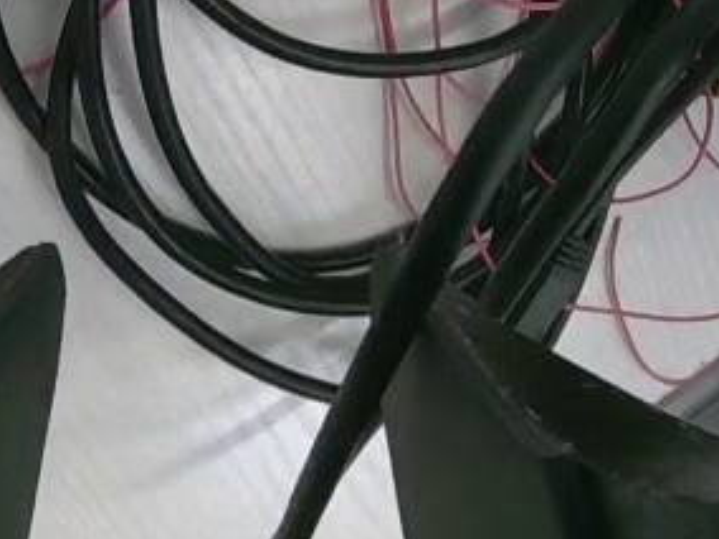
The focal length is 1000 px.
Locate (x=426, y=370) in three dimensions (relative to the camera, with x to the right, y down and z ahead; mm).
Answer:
(6, 11, 111)

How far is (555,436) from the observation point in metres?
0.08

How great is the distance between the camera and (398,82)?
0.24 metres

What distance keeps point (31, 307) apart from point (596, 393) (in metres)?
0.07

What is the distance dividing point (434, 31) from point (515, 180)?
43 millimetres

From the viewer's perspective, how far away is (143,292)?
0.22 metres

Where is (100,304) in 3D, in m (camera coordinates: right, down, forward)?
(-0.062, 0.009, 0.227)

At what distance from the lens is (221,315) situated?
242mm

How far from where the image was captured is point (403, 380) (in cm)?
12.4

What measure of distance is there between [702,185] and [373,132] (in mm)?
110

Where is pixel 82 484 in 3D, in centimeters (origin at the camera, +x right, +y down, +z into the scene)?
(-7.1, 5.5, 24.4)

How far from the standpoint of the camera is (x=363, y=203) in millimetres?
248

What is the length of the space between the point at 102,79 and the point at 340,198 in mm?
71

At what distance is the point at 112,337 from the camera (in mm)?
232

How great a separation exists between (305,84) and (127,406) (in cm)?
9.0

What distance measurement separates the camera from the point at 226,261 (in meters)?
0.23

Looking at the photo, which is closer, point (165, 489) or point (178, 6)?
point (178, 6)

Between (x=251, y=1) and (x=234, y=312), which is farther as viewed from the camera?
(x=234, y=312)

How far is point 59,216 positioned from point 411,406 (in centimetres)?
12.3

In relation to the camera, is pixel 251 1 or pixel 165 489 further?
pixel 165 489

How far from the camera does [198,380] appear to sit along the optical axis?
247mm
